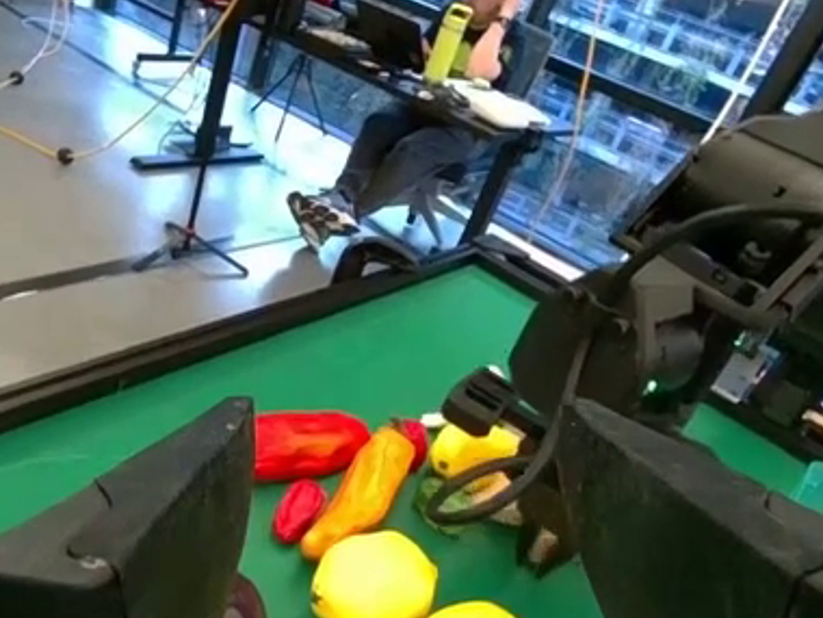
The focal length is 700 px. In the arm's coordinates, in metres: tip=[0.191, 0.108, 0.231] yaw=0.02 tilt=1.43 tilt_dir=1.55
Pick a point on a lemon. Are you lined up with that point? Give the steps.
Lemon: pixel (373, 573)
Where the gripper would land, going straight down: below the image
Offset right in the image ≈ 0.066 m
Offset up in the image ≈ 0.153 m
Image right, in the arm's axes = (cos(yaw), sin(yaw)) = (cos(0.02), sin(0.02)) = (1.000, 0.020)
Image up, in the arm's axes = (-sin(yaw), cos(yaw)) = (-0.020, 1.000)
Move = offset right × image right + offset up × image up = 0.066 × (1.000, 0.020) + 0.153 × (-0.020, 1.000) = (0.063, 0.154) m
Target = tip + move = (0.191, 0.108) + (0.063, 0.154) = (0.254, 0.262) m
Length of the move = √(0.063² + 0.154²) = 0.166 m
Lined up (within 0.02 m)? 0.166 ≥ 0.02, so no
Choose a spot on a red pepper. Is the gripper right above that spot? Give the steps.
Red pepper: pixel (302, 501)
Where the gripper would land, going straight down: below the image
Offset right in the image ≈ 0.033 m
Offset up in the image ≈ 0.212 m
Image right, in the arm's axes = (cos(yaw), sin(yaw)) = (cos(0.02), sin(0.02)) = (1.000, 0.020)
Image up, in the arm's axes = (-sin(yaw), cos(yaw)) = (-0.020, 1.000)
Move = offset right × image right + offset up × image up = 0.033 × (1.000, 0.020) + 0.212 × (-0.020, 1.000) = (0.029, 0.213) m
Target = tip + move = (0.191, 0.108) + (0.029, 0.213) = (0.220, 0.321) m
Length of the move = √(0.029² + 0.213²) = 0.215 m
Lined up (within 0.02 m)? 0.215 ≥ 0.02, so no
